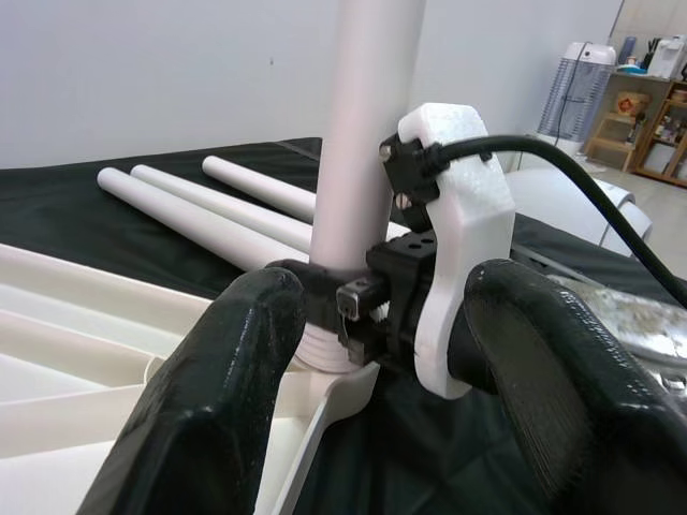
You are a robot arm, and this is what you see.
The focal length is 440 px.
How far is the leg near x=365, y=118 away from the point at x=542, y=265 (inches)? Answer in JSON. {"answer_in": 16.4}
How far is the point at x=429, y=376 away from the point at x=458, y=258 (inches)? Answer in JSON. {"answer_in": 2.0}
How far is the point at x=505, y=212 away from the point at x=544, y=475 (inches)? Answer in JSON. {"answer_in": 4.8}
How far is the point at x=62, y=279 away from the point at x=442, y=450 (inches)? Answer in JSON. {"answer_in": 10.0}
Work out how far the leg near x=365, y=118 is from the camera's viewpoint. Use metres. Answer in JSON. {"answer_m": 0.190}
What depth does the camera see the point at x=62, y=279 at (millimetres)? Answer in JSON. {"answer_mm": 276}
